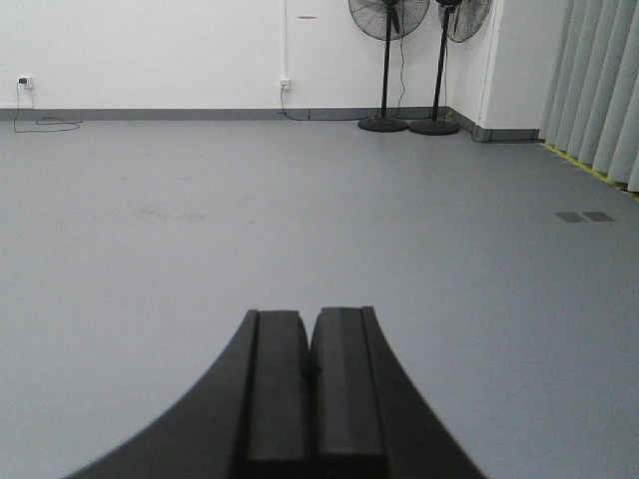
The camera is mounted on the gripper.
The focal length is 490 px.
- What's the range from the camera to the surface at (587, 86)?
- Roughly 114.2 in from the viewpoint.
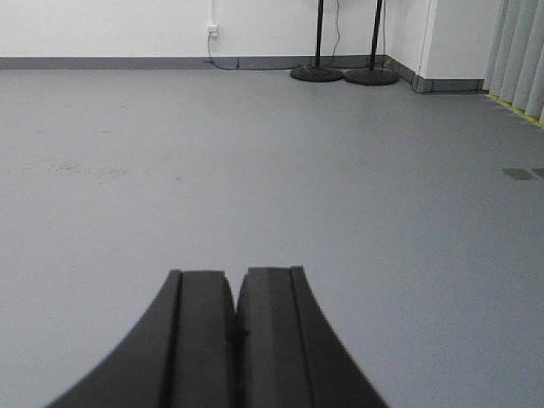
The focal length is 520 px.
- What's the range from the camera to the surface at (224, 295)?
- Roughly 5.9 in from the viewpoint.
